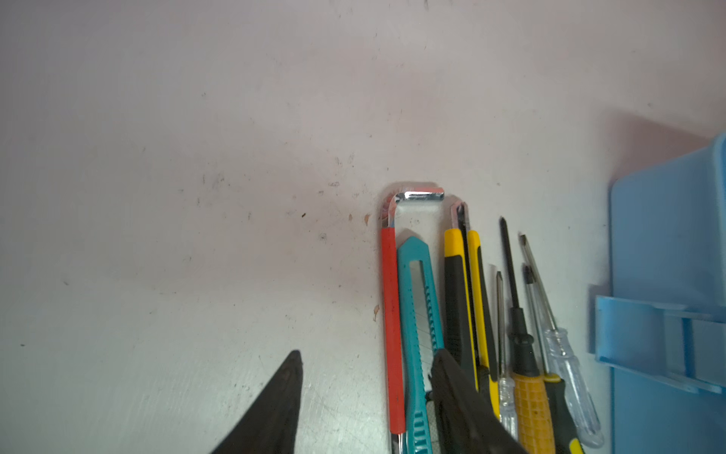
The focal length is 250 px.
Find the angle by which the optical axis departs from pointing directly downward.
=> approximately 12 deg
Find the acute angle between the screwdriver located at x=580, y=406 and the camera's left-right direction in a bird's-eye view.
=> approximately 77 deg
